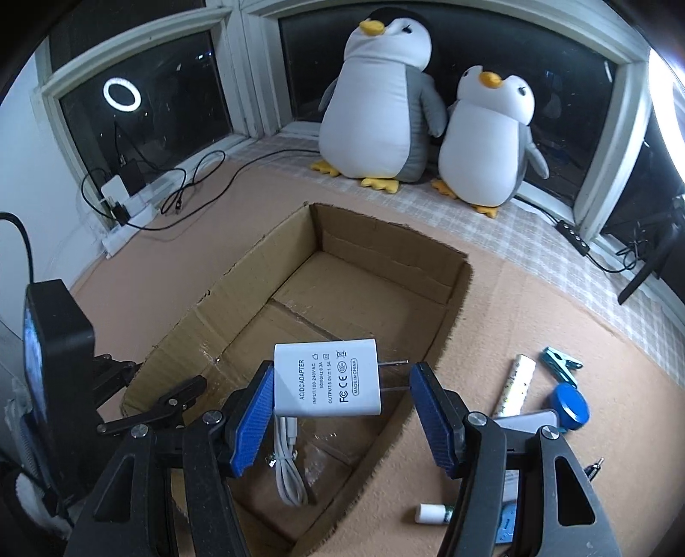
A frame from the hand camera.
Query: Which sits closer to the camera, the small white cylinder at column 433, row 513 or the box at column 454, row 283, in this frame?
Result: small white cylinder
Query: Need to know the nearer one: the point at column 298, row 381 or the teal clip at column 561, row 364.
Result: point at column 298, row 381
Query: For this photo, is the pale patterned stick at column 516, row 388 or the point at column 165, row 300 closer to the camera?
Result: pale patterned stick at column 516, row 388
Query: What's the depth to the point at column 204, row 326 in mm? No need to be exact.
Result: 197
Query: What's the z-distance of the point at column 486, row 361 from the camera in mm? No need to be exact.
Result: 206
